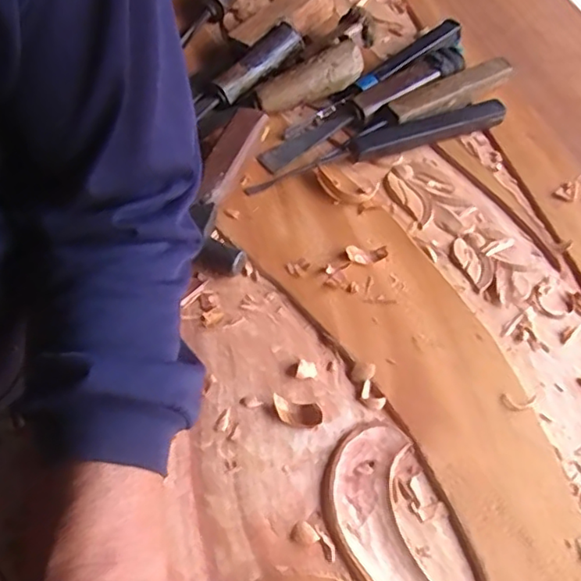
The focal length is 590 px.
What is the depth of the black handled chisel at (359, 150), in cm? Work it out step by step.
Endpoints: (246, 188), (504, 116)
Actual size ≈ 23.5 cm
Size in the image = √((504 − 246)² + (188 − 116)²) = 268 px
Depth = focal length × actual size / size in the image = 590 × 23.5 / 268 = 51.7 cm
